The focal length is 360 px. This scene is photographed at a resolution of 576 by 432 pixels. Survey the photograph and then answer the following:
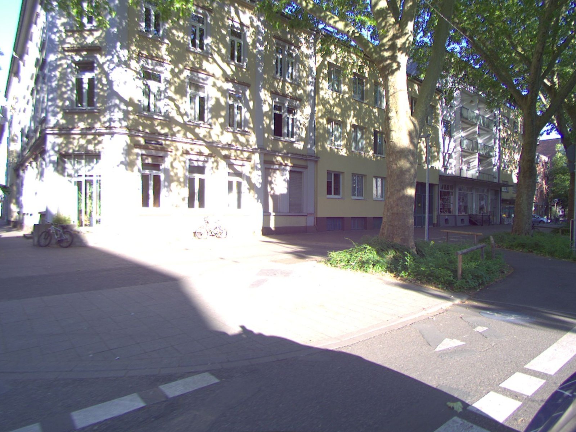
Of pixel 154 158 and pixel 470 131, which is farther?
pixel 470 131

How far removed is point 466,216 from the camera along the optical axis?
37.5m

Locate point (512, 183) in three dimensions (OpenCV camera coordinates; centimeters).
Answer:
(2628, -368, 4242)

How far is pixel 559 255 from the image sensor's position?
1207cm

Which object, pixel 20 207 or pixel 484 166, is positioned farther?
pixel 484 166

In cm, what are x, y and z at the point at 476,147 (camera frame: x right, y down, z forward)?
(2020, -705, 3857)

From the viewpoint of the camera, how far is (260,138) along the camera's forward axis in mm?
20087

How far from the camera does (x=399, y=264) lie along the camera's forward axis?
30.9ft

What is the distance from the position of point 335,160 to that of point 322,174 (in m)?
1.61

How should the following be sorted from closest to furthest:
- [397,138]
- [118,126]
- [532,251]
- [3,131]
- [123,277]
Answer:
[123,277] < [397,138] < [532,251] < [118,126] < [3,131]

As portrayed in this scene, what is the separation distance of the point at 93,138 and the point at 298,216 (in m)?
11.9

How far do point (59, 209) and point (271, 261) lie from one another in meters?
10.5

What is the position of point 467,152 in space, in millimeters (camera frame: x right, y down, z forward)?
(19833, -6727, 39902)

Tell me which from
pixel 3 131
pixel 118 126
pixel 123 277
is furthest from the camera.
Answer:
pixel 3 131

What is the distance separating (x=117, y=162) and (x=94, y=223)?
273cm

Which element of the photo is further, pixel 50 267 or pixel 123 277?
pixel 50 267

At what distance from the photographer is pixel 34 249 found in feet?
42.4

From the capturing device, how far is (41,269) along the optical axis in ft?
28.9

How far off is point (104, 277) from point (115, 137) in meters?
9.28

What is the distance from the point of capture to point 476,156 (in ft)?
129

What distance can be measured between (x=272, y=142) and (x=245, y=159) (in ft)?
7.28

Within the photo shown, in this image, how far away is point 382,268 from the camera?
909cm

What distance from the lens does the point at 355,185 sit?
86.3 feet
